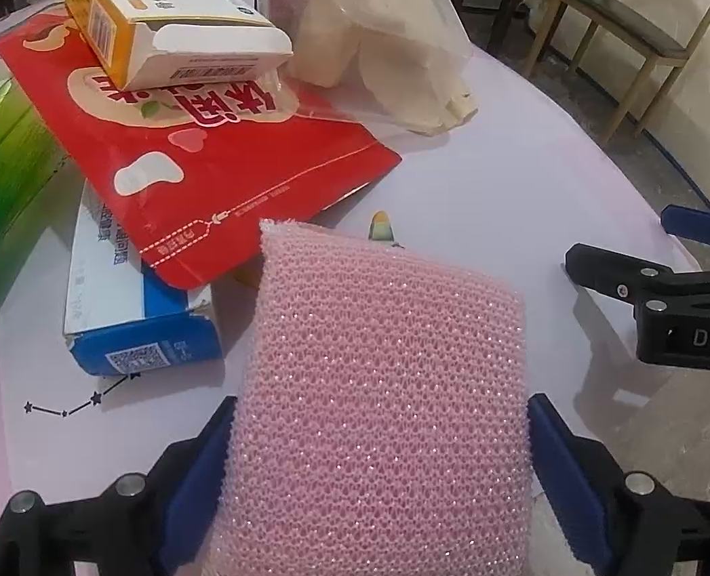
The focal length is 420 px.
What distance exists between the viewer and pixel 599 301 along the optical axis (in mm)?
170

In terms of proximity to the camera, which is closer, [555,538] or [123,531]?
[123,531]

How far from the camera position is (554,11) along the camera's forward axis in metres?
0.94

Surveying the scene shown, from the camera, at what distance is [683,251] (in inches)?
7.99

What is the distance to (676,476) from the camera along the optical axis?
1.880ft

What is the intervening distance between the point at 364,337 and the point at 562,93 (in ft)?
4.96

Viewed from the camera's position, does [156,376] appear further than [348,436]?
Yes

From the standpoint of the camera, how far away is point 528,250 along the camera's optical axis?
0.18 metres

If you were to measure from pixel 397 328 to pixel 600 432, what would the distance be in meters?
0.10

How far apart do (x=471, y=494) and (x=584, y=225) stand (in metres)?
0.16

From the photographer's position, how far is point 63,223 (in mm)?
158

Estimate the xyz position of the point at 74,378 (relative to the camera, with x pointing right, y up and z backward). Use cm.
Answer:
(-10.3, -3.2, -12.4)

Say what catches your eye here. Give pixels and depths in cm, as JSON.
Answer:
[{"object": "pink sponge", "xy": [385, 404], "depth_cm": 9.9}]

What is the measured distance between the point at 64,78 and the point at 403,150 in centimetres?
16.5

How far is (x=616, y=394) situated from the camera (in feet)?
0.48

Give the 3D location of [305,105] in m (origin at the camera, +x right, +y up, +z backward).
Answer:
(-0.024, 0.086, -0.184)

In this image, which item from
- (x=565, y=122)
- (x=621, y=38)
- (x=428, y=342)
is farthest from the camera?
(x=621, y=38)

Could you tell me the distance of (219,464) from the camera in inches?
3.46
